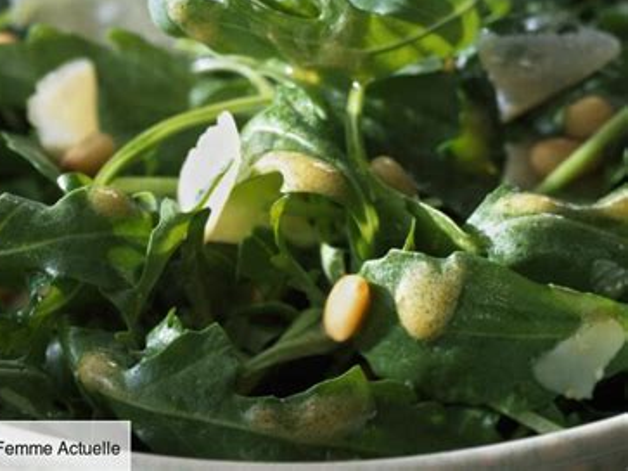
- the leaf stem @ (172,130) or the green leaf @ (258,418) nearer to camera
- The green leaf
- I want to know how far the surface at (365,335) is from the camera. Measure in cm.
- 35.9 cm
- What distance is the surface at (96,206) from the camera at (cm)?
- 36.8 cm
- How far apart, point to point, are the green leaf @ (258,418) and the surface at (339,97) (cm)?
- 7.7 cm
- From the viewpoint of this shot, is the pine nut @ (346,307) under 53 cm away? Write 1 for yes and 0 for no.
- 1
- Camera distance of the surface at (51,310) (cm)?
- 37.1 cm
